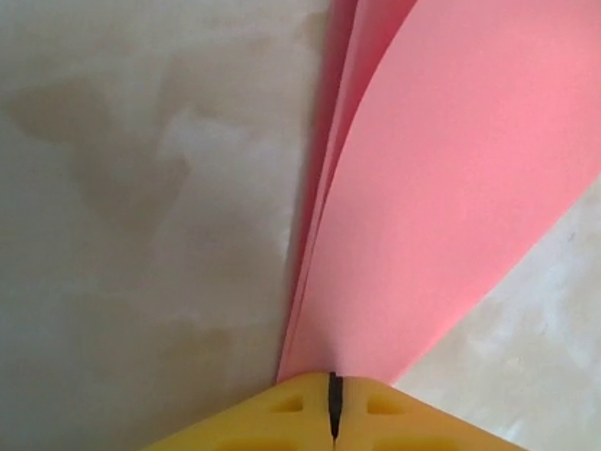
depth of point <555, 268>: 0.114 metres
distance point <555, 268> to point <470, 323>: 0.023 metres
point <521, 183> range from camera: 0.101 metres
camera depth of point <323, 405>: 0.081 metres
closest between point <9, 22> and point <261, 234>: point <9, 22>
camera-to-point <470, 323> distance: 0.107 metres
